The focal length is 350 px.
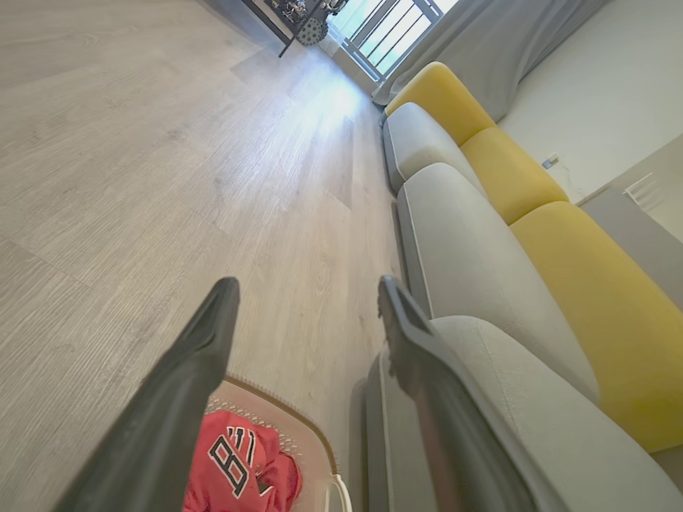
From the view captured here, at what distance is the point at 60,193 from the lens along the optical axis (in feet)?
1.895

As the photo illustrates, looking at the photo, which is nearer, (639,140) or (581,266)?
(581,266)

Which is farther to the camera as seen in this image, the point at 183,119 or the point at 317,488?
the point at 183,119

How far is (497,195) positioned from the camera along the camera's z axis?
2144 millimetres

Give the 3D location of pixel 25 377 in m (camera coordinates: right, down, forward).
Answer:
(-0.401, 0.157, 0.406)

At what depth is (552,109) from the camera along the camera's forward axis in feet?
9.190

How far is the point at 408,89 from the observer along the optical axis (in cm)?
283.8

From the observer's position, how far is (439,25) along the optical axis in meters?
3.176

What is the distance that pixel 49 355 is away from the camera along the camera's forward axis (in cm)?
43.8

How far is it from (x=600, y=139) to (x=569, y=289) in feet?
4.544

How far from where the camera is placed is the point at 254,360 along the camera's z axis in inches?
26.74

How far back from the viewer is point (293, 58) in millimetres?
2267

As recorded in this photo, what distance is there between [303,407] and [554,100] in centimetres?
320.4

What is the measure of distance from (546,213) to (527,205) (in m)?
0.151

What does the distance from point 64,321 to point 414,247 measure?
47.11 inches

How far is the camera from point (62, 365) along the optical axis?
17.45 inches

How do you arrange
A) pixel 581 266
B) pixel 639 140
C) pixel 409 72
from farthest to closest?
1. pixel 409 72
2. pixel 639 140
3. pixel 581 266

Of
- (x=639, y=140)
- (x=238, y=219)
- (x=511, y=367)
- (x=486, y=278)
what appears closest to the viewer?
(x=511, y=367)

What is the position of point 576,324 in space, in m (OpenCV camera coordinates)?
(0.887, 0.260, 1.364)

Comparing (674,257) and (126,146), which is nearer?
(126,146)

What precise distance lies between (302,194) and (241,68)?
0.780 m

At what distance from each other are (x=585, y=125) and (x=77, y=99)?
9.456ft

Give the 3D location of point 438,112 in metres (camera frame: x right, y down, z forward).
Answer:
(0.764, -1.143, 2.769)
